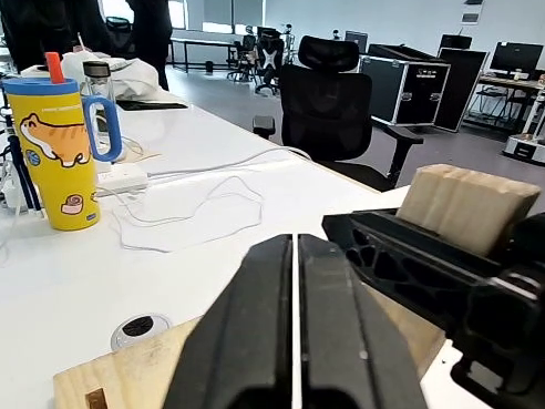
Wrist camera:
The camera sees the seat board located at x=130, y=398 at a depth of 25.8 cm.
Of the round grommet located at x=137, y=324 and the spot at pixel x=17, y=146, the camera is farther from the spot at pixel x=17, y=146.
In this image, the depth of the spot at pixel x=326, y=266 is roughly 7.5 cm.
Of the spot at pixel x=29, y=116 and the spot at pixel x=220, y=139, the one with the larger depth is the spot at pixel x=220, y=139.
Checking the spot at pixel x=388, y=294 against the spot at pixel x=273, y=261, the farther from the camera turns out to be the spot at pixel x=388, y=294.
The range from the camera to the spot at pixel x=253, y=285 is 7.2 cm.
